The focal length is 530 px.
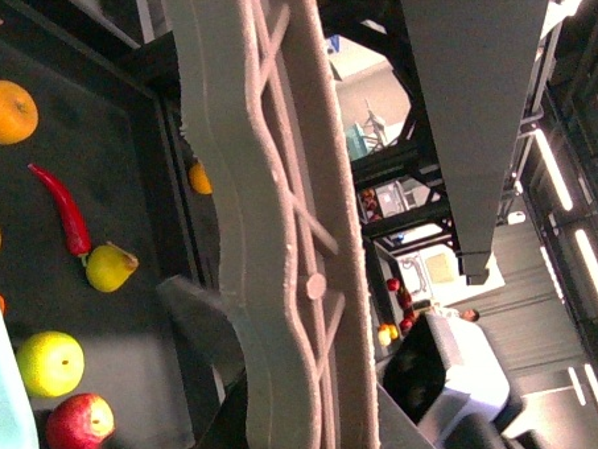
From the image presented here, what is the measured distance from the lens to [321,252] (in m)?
0.07

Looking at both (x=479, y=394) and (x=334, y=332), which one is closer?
(x=334, y=332)

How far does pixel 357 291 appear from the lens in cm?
7.0

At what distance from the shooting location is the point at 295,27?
0.07 meters

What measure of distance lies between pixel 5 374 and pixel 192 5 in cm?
21.5

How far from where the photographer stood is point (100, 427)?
1.970 feet

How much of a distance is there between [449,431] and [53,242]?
668 millimetres

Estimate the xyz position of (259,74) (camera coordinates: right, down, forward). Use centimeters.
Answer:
(-0.5, -1.8, 6.5)

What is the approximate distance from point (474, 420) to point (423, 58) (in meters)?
0.35

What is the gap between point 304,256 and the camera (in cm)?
6.7

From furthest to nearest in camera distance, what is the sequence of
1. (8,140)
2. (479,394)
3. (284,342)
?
(8,140), (479,394), (284,342)

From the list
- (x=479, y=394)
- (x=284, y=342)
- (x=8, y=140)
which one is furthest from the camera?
(x=8, y=140)

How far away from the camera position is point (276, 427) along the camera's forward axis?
64 mm

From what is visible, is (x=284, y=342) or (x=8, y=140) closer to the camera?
(x=284, y=342)

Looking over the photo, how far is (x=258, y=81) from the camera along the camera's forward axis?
6.5cm

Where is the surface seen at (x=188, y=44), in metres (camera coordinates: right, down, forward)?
(-0.014, -0.023, 0.066)

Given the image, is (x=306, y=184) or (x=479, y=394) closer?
(x=306, y=184)

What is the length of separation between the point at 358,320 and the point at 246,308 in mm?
15

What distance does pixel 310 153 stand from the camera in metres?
0.07

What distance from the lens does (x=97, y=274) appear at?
29.31 inches

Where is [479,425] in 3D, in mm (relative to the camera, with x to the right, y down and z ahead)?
(61, 69, 181)
